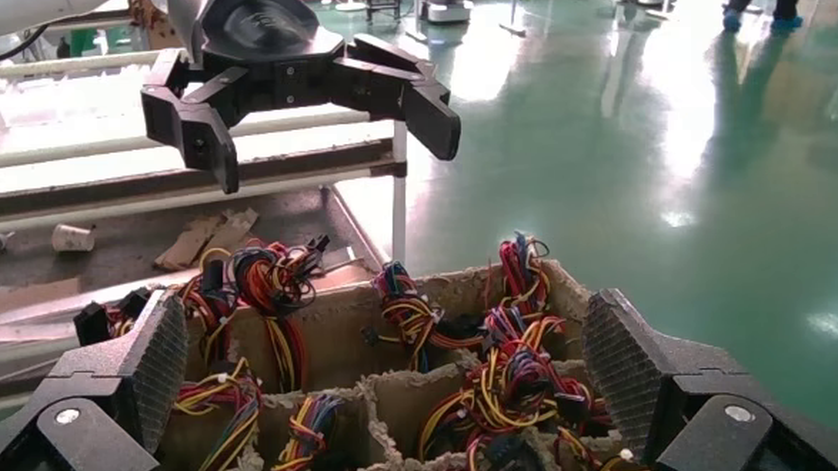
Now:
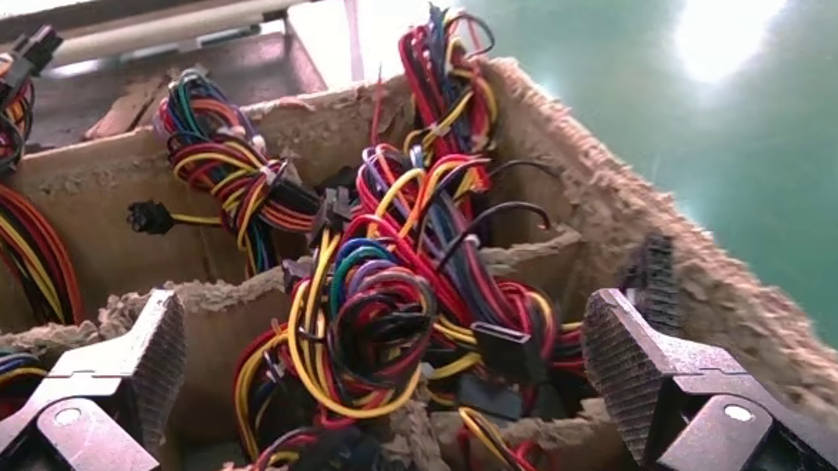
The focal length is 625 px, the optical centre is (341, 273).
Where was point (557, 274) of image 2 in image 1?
[588, 376]
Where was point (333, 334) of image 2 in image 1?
[507, 389]
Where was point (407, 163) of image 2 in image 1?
[513, 316]
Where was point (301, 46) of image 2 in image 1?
[339, 200]
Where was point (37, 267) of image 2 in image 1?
[288, 359]
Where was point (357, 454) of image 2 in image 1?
[512, 446]
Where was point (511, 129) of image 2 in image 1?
[558, 299]
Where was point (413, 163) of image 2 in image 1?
[515, 316]
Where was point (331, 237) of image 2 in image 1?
[495, 350]
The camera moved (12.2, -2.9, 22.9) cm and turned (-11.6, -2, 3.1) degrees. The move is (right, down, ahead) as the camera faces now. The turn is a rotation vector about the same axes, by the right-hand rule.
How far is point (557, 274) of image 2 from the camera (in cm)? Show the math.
Same point in image 1: (588, 376)
Lens distortion: small
With the camera's turn undone = (588, 376) rotated by (11.6, 2, -3.1) degrees = (613, 235)
Shift in x = 613 - 557 = 56 px
Pixels from centre = 613 - 341 = 272 px
Depth = (focal length * move right - pixels from centre * move ahead) / shift = (625 * 12.2 - 272 * 22.9) / 56 = (7625 - 6228.8) / 56 = 1396.2 / 56 = 24.9 cm
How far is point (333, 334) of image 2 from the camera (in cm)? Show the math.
Same point in image 1: (507, 389)
Lens distortion: small
With the camera's turn undone = (507, 389) rotated by (11.6, 2, -3.1) degrees = (531, 252)
Shift in x = 531 - 333 = 198 px
Pixels from centre = 531 - 341 = 190 px
Depth = (focal length * move right - pixels from centre * move ahead) / shift = (625 * 12.2 - 190 * 22.9) / 198 = (7625 - 4351) / 198 = 3274 / 198 = 16.5 cm
